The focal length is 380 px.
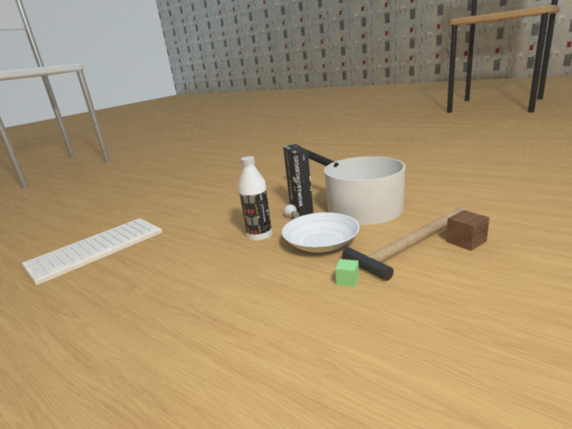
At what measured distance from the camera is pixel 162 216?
3.653 ft

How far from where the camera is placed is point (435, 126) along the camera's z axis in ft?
5.83

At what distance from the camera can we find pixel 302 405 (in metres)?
0.47

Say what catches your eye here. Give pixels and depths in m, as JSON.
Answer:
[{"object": "cube", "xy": [467, 229], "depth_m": 0.740}, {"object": "block", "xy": [347, 272], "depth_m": 0.675}, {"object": "bowl", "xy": [320, 232], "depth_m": 0.892}, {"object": "bulb", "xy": [291, 211], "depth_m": 0.976}]

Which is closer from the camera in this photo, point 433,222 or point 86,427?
point 86,427

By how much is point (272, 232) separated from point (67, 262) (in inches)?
18.81

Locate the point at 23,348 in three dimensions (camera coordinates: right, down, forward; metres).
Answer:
(-0.440, 0.225, 0.629)

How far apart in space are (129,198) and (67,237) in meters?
0.29

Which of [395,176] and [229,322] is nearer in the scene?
[229,322]

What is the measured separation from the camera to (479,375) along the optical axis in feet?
1.57

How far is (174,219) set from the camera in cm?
107.7

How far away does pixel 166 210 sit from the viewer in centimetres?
115.4

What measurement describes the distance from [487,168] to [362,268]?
27.74 inches

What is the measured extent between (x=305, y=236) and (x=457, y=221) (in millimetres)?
326

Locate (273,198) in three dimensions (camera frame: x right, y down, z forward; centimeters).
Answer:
(-3.8, -4.9, 114.6)

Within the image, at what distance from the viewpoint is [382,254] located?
2.410ft

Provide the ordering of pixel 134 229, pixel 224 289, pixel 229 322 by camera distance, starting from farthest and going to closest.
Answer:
pixel 134 229 > pixel 224 289 > pixel 229 322

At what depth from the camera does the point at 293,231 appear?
87.6 cm
